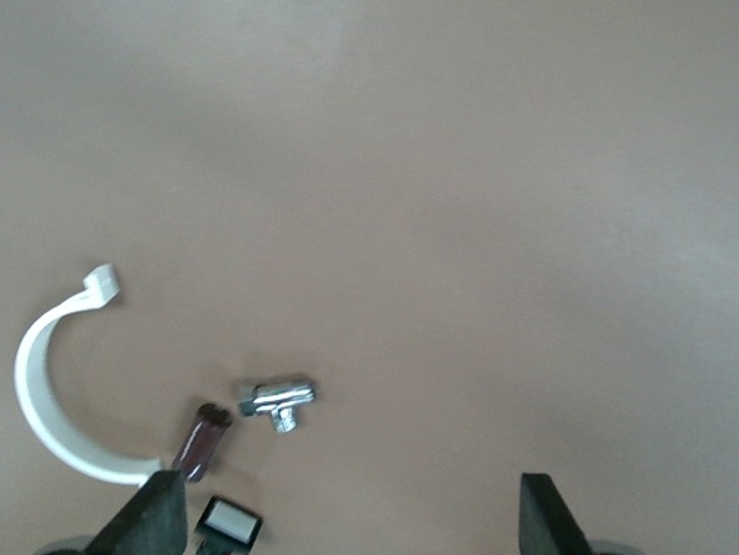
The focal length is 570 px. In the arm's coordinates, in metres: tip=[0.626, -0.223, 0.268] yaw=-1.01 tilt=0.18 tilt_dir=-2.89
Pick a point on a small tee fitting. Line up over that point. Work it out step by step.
Small tee fitting: at (278, 401)
Where the gripper would land: (394, 278)
Error right in the image ≈ -0.091 m
Error up in the image ≈ -0.096 m
Image right, in the arm's axes = (cos(yaw), sin(yaw)) = (cos(-1.01), sin(-1.01)) = (0.532, -0.847)
Image up, in the arm's axes = (-sin(yaw), cos(yaw)) = (0.847, 0.532)
Move = error right * image right + error up * image up = -0.091 * (0.532, -0.847) + (-0.096) * (0.847, 0.532) = (-0.130, 0.026) m
New position = tip + move = (0.626, -0.223) + (-0.130, 0.026) = (0.496, -0.197) m
Distance to move = sqrt((-0.130)^2 + 0.026^2) = 0.133 m
Lined up already (within 0.02 m)? 0.133 >= 0.02, so no
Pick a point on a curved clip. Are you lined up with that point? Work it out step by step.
Curved clip: at (50, 401)
Where the gripper would land: (394, 278)
Error right in the image ≈ -0.291 m
Error up in the image ≈ -0.106 m
Image right, in the arm's axes = (cos(yaw), sin(yaw)) = (cos(-1.01), sin(-1.01)) = (0.532, -0.847)
Image up, in the arm's axes = (-sin(yaw), cos(yaw)) = (0.847, 0.532)
Move = error right * image right + error up * image up = -0.291 * (0.532, -0.847) + (-0.106) * (0.847, 0.532) = (-0.245, 0.190) m
New position = tip + move = (0.626, -0.223) + (-0.245, 0.190) = (0.381, -0.033) m
Distance to move = sqrt((-0.245)^2 + 0.190^2) = 0.310 m
Lined up (within 0.02 m)? 0.310 >= 0.02, so no
